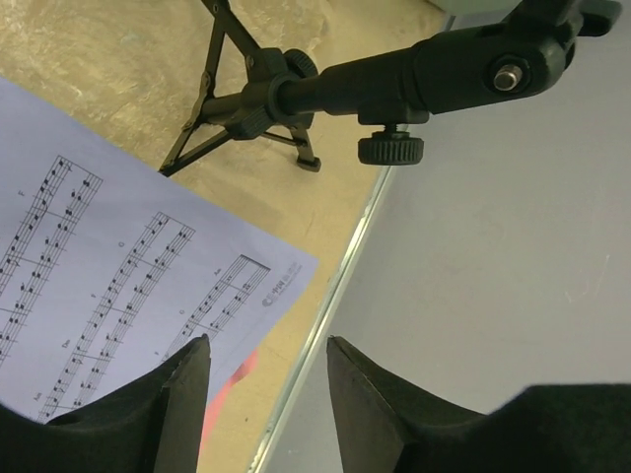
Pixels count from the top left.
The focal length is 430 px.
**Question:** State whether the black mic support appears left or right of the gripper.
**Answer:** right

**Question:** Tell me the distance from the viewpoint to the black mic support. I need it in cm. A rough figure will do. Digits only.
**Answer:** 11

